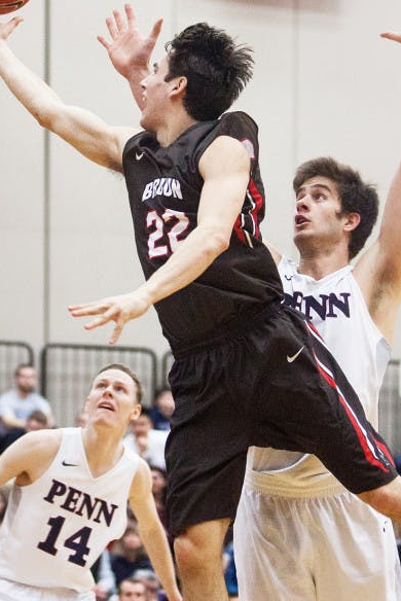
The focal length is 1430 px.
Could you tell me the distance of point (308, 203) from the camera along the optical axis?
18.6ft

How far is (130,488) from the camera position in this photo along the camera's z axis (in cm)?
692

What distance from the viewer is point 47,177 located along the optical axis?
604 inches

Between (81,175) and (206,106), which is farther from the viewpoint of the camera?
(81,175)

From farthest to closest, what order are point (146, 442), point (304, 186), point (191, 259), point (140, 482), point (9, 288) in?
point (9, 288)
point (146, 442)
point (140, 482)
point (304, 186)
point (191, 259)

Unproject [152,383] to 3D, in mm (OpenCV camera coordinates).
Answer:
(-510, 882, 15340)

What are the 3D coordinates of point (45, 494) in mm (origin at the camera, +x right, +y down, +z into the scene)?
(-723, 905, 6747)

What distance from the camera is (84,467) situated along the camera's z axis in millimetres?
6797

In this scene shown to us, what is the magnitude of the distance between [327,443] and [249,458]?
29.9 inches

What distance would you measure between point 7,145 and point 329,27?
4.06 meters

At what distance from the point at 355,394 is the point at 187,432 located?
0.61 metres

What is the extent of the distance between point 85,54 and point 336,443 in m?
11.2

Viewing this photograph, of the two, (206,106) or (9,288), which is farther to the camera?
(9,288)

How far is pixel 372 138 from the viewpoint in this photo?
16.6 m

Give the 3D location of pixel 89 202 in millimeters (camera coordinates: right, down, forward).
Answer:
(-1196, -1062, 15505)

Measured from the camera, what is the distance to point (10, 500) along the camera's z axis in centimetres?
690

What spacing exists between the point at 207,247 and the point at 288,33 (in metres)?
12.3

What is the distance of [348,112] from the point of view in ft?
54.3

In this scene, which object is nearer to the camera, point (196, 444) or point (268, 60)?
point (196, 444)

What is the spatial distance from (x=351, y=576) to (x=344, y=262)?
125cm

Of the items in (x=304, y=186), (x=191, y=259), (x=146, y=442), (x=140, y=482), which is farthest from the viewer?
(x=146, y=442)

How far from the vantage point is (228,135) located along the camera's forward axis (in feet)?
15.9

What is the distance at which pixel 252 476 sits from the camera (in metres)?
5.46
